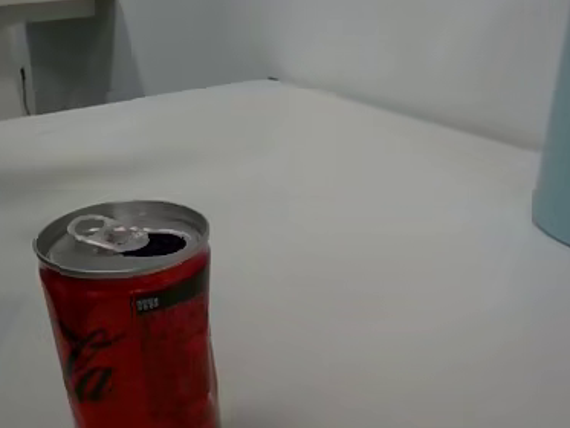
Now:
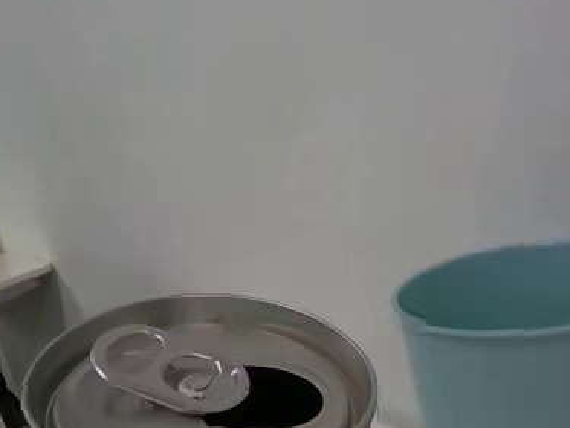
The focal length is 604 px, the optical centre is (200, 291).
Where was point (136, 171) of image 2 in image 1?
out of view
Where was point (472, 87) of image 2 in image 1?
out of view
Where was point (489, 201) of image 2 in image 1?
out of view
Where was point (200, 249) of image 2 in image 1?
out of view
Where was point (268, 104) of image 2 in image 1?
out of view
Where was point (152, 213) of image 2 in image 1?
out of view
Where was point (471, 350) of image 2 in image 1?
out of view
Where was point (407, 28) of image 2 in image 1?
out of view
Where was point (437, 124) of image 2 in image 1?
out of view
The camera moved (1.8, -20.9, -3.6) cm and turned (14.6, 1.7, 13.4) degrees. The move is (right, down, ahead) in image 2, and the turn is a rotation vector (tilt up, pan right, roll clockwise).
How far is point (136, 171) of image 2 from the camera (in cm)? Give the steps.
Match in image 1: out of view, so can't triangulate
Depth by eye ≈ 101.8 cm
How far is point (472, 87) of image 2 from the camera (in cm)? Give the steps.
Match in image 1: out of view, so can't triangulate
Depth by eye ≈ 46.5 cm
